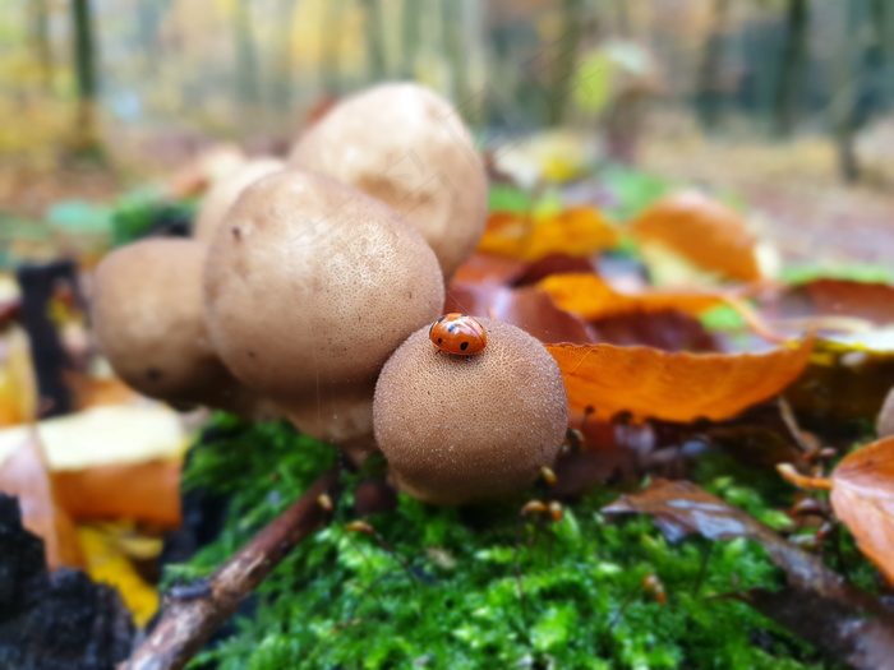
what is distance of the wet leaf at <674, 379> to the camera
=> 12 centimeters
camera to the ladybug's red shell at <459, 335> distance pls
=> 10 centimeters
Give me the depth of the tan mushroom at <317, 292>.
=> 11 centimeters
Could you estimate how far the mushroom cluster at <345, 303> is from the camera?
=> 11 centimeters
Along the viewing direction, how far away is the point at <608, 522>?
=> 13 centimeters
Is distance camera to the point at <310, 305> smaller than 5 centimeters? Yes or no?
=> no
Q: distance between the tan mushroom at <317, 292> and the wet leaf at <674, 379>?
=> 5 centimeters
